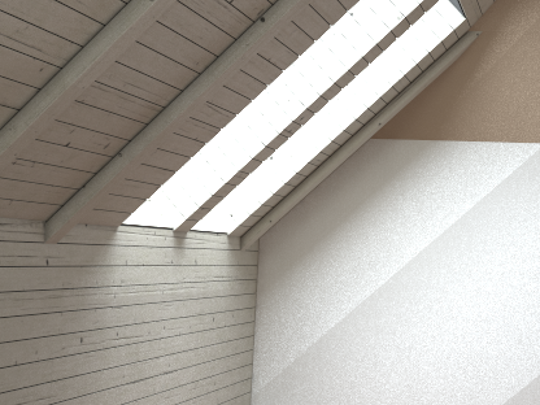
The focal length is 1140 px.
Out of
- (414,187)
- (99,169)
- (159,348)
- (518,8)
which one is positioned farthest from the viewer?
(414,187)

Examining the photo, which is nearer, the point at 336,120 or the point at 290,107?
the point at 290,107

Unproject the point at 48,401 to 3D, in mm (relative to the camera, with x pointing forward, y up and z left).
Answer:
(2990, -528, 586)

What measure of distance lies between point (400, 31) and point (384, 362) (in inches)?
62.2

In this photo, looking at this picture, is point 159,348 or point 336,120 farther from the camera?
point 336,120

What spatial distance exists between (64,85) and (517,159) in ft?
9.20

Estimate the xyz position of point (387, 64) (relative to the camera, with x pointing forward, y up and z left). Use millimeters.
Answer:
(4369, 520, -444)

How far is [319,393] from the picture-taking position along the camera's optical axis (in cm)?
486

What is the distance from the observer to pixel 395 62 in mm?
4361

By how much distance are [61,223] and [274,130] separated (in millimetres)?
1077

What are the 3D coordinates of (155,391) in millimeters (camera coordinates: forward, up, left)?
(3770, -631, 383)

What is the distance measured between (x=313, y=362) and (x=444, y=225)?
810mm

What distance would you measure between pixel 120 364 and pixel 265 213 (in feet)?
4.38

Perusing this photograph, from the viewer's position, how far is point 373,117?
4574 millimetres

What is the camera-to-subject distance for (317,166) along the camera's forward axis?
15.1 feet

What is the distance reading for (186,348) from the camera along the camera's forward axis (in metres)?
4.06

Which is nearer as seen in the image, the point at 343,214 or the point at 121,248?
the point at 121,248

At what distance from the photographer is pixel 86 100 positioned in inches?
98.6

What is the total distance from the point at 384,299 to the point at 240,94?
6.07ft

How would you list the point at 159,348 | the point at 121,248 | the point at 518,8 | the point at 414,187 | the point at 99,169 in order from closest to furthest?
the point at 99,169
the point at 121,248
the point at 159,348
the point at 518,8
the point at 414,187

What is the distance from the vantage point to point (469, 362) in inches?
185

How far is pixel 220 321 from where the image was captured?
4.45 metres

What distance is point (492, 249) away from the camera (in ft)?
15.5
